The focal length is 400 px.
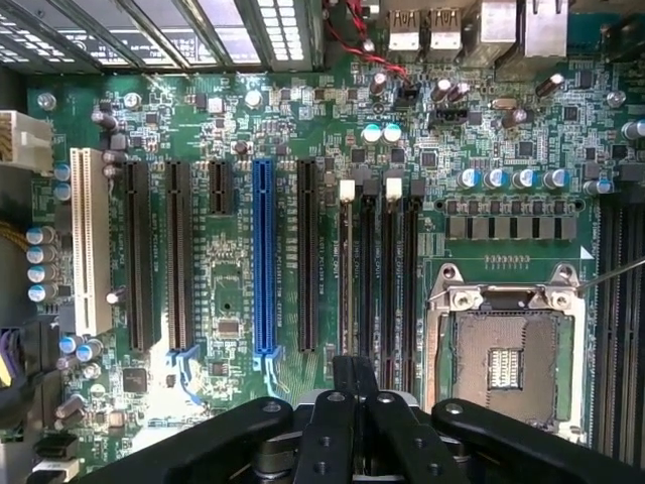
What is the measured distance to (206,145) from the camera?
0.189 m

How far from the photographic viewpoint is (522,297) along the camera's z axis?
18.8 cm

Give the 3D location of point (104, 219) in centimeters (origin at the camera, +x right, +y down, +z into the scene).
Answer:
(-10.3, -1.3, 18.6)

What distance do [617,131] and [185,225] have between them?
8.20 inches

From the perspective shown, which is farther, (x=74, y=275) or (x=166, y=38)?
(x=74, y=275)

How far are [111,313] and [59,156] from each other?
79 mm

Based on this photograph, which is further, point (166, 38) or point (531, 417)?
point (531, 417)

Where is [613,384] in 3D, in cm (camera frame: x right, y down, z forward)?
(14.1, 6.7, 18.9)

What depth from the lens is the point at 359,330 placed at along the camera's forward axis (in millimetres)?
190

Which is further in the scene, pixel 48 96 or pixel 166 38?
pixel 48 96

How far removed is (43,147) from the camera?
18.2 centimetres

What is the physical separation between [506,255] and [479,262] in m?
0.013

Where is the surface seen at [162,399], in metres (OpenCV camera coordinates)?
(-0.079, 0.076, 0.196)

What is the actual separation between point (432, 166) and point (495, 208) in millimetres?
35

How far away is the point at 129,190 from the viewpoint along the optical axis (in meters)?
0.181

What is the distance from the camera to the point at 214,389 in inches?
7.68

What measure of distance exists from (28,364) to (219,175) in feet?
0.385

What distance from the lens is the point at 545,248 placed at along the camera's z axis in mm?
187

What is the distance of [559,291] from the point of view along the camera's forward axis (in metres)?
0.185

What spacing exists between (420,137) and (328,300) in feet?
0.292

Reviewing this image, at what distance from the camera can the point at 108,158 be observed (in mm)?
180
